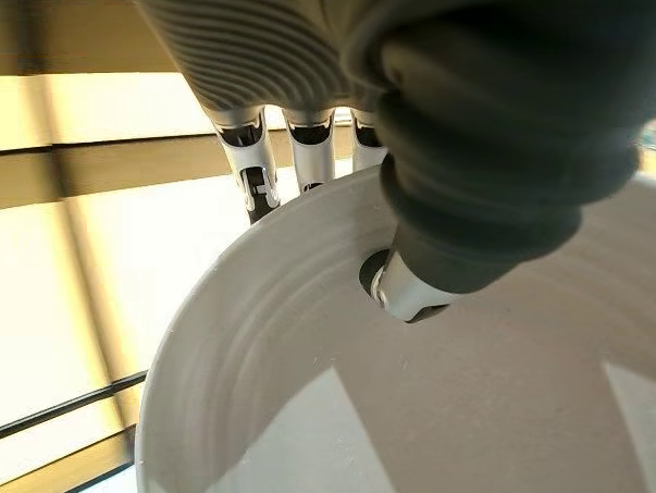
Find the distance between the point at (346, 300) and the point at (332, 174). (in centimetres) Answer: Around 5.5 cm.
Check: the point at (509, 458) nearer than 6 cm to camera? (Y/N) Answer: N
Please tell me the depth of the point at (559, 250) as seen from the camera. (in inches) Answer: Its depth is about 4.9 in.
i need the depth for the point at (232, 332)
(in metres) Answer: Somewhere near 0.131 m.
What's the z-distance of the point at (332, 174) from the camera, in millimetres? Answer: 150 mm or so.
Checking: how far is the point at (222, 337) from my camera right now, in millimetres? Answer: Roughly 129 mm.
